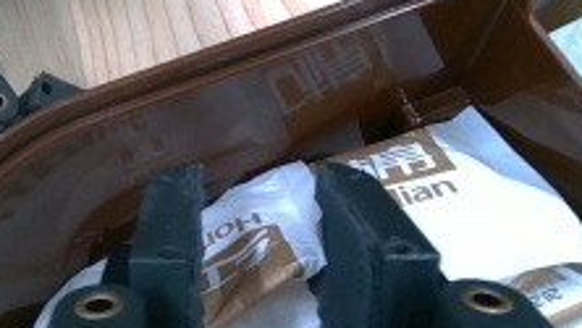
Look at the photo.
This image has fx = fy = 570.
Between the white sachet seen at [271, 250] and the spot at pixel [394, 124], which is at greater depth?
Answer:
The spot at pixel [394, 124]
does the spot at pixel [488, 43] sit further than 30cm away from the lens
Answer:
No
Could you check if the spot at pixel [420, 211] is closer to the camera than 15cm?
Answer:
Yes
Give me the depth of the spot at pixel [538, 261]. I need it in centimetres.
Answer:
10.6cm
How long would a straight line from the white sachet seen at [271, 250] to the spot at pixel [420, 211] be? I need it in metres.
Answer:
0.034m
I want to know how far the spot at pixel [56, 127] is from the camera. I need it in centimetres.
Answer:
9.2cm
